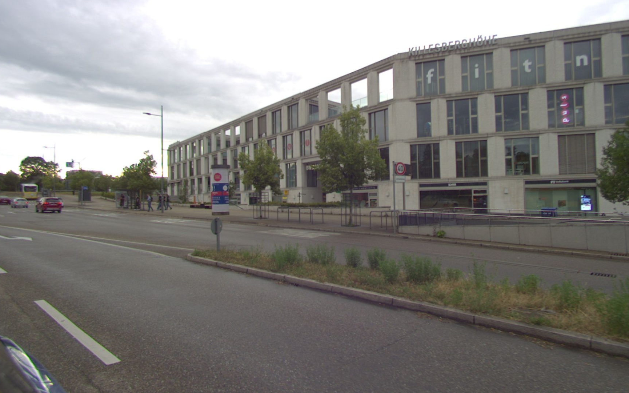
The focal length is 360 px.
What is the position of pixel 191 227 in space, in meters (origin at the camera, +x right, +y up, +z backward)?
(-7.27, -1.79, -21.68)

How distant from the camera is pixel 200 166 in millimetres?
76510

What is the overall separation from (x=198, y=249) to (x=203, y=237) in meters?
4.61

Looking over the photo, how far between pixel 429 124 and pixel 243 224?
71.2 feet

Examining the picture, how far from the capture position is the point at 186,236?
1560cm

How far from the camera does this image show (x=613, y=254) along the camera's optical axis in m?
10.6

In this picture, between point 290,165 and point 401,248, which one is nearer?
point 401,248

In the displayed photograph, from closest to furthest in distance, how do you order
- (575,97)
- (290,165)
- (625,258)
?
1. (625,258)
2. (575,97)
3. (290,165)

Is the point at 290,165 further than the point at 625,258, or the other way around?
the point at 290,165

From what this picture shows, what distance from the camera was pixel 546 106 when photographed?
31.3 m

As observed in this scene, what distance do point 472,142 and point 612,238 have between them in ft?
81.3

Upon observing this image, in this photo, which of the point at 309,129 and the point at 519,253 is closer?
the point at 519,253

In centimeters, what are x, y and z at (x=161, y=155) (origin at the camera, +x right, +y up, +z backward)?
(-1485, 390, -3535)

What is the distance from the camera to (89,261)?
835 centimetres

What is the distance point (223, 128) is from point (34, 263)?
61.2 metres

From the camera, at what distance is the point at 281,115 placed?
5204 cm

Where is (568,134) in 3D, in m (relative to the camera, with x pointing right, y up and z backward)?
(22.05, 5.26, -30.94)

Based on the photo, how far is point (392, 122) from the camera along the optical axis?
36.0m

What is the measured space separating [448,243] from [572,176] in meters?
23.9

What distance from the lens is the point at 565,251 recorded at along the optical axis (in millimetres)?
11444

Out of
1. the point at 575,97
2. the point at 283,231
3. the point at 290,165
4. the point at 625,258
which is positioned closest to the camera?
the point at 625,258

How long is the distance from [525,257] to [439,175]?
2532 cm

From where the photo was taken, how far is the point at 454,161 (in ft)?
111
